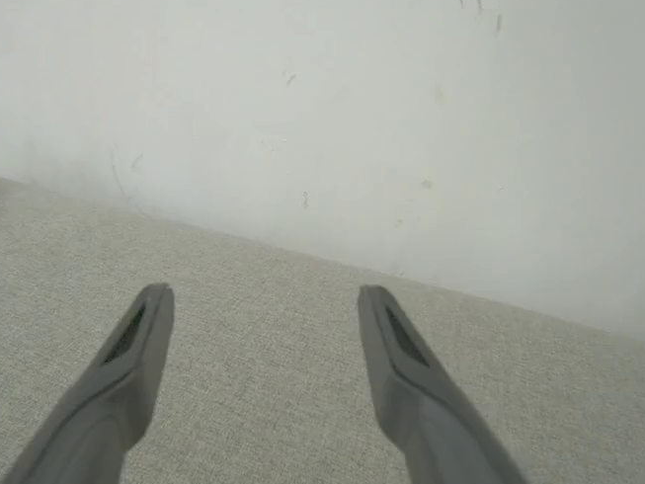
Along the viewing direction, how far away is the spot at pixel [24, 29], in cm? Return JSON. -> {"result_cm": 56.0}
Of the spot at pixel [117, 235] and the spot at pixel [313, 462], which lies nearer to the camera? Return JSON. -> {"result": "spot at pixel [313, 462]"}
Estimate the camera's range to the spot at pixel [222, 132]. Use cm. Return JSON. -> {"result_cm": 54.1}
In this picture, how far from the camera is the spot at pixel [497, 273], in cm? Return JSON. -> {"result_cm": 51.3}
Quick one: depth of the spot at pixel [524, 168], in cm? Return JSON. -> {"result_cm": 46.2}
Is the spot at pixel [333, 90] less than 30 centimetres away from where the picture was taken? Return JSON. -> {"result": false}
